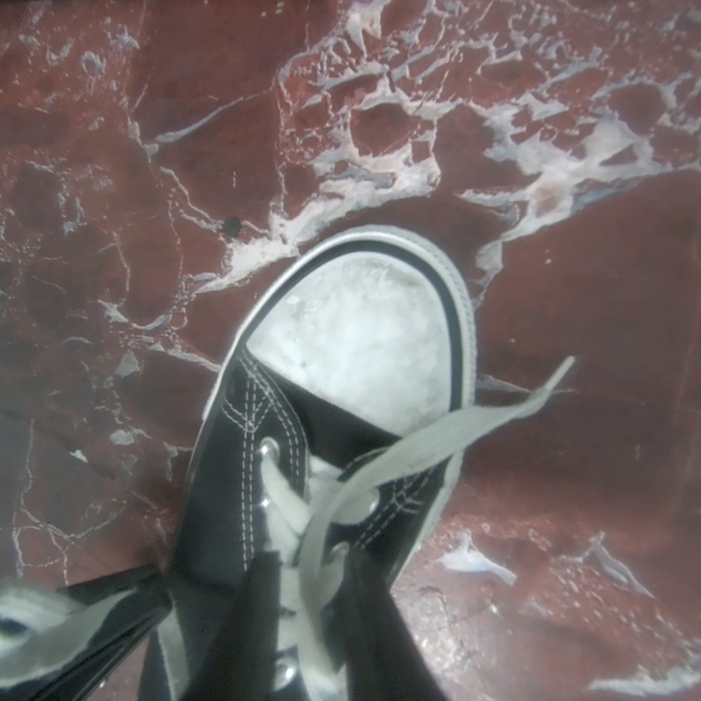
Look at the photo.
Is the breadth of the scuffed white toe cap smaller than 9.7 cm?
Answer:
yep
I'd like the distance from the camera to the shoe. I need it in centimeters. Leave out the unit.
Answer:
11.7
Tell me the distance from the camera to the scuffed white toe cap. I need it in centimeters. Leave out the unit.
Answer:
11.8
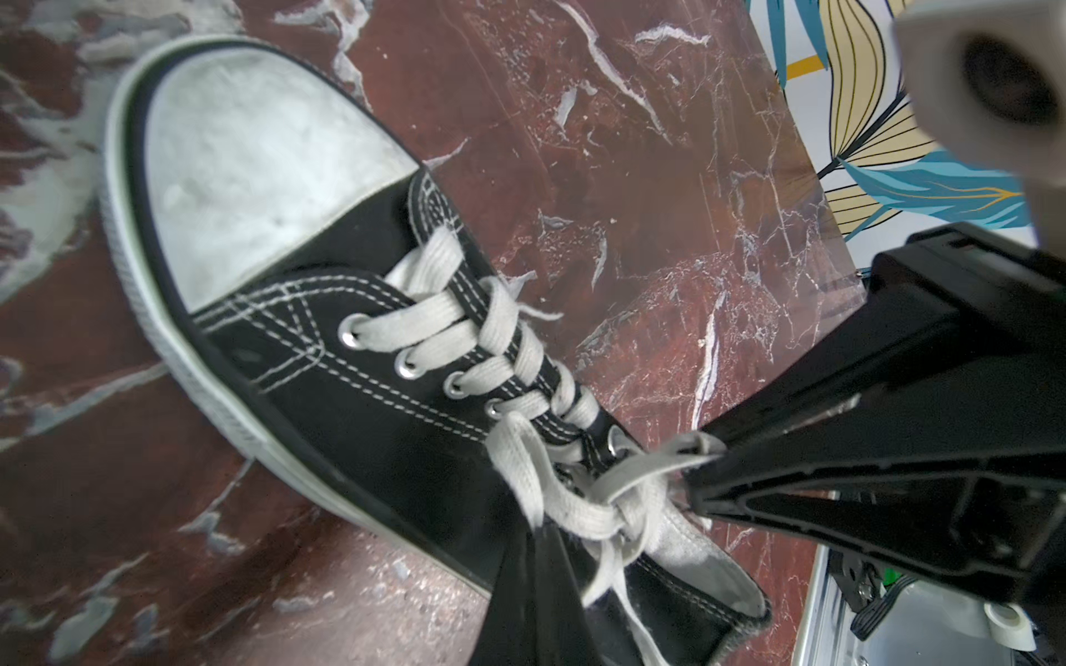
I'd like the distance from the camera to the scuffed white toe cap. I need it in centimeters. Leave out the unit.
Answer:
9.1
